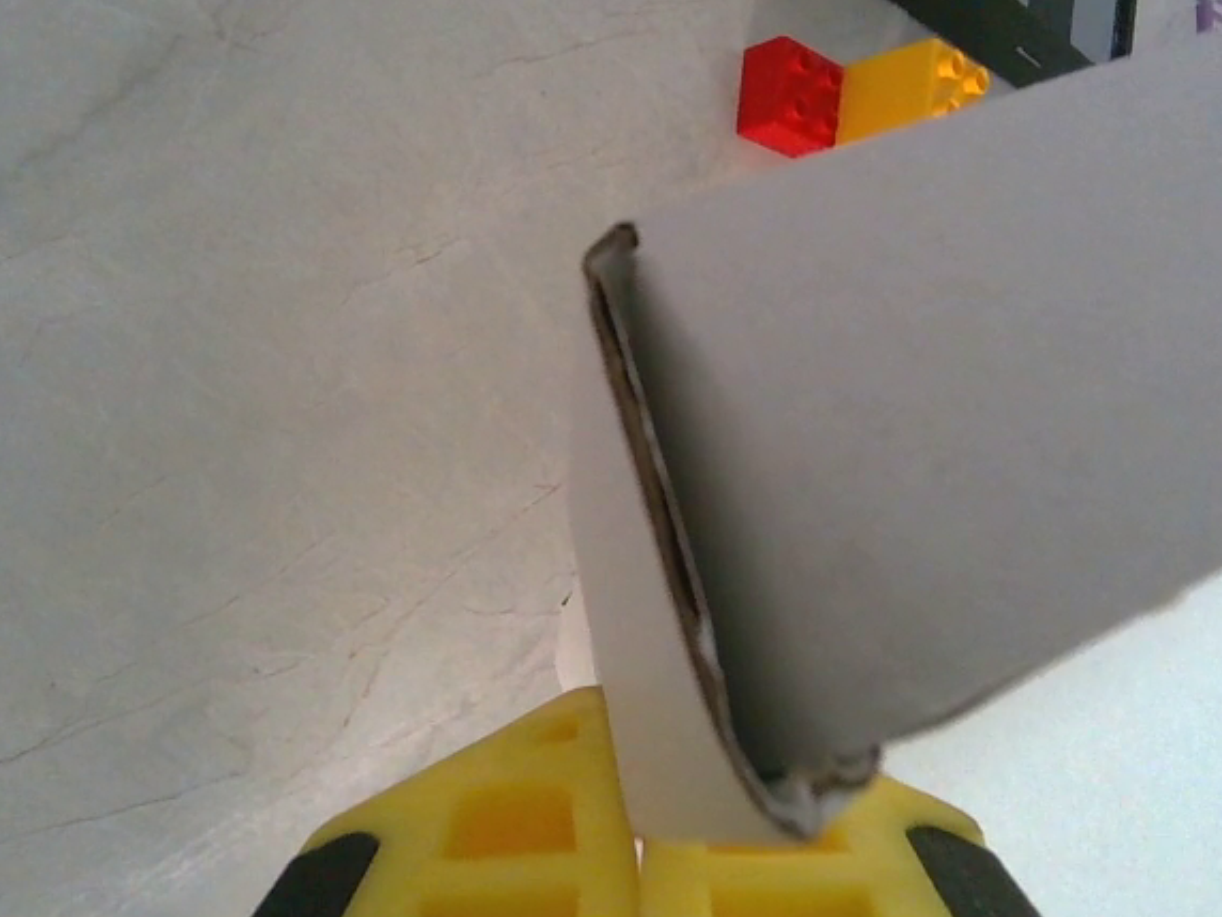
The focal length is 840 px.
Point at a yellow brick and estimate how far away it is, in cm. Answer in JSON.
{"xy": [906, 86], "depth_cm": 28.6}
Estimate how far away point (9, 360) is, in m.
0.177
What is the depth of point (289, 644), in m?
0.217
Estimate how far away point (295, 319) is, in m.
0.213
